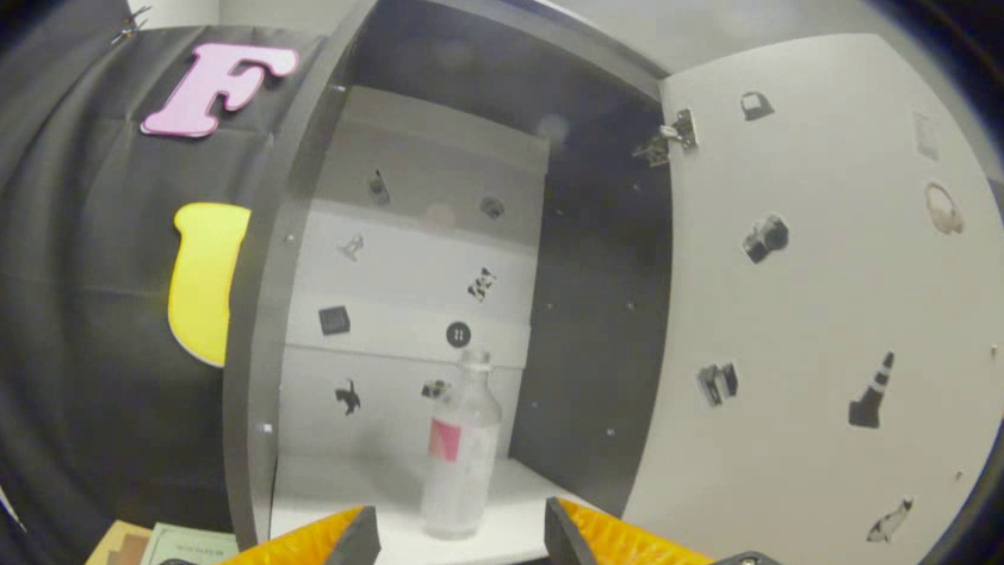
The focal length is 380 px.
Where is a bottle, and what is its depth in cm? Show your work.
Pixel: (463, 460)
Edge pixels: (430, 441), (498, 450)
Span in pixels = sqrt((498 - 430)**2 + (450 - 441)**2) = 69 px
True span ~ 6.1 cm
Distance = focal length * true span / span in pixels = 380 * 6.1 / 69 = 33.6 cm
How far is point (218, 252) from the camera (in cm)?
57.5
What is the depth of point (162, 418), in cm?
51.0
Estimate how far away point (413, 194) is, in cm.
54.4
